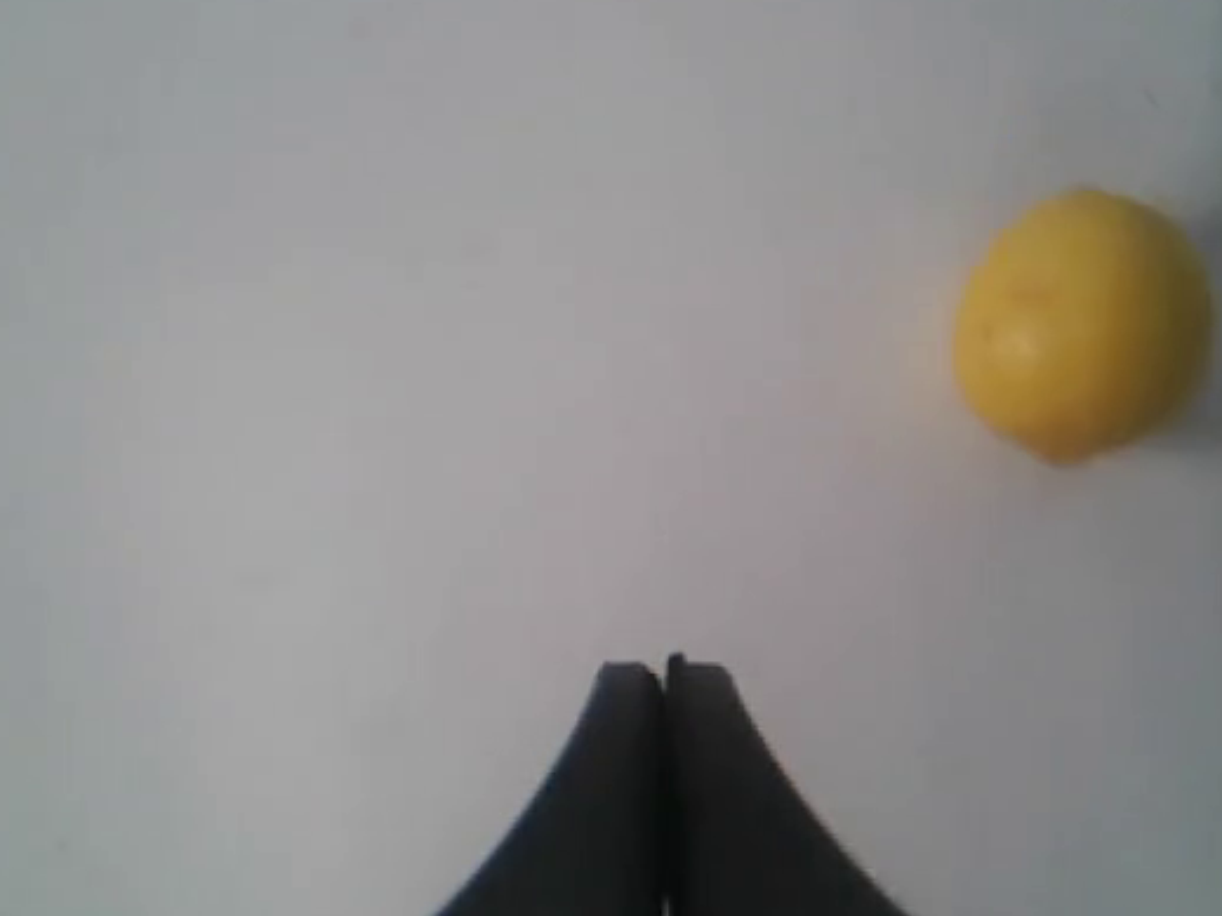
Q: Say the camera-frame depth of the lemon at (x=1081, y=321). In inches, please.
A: 10 in.
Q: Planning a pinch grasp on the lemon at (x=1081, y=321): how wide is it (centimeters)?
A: 5 cm.
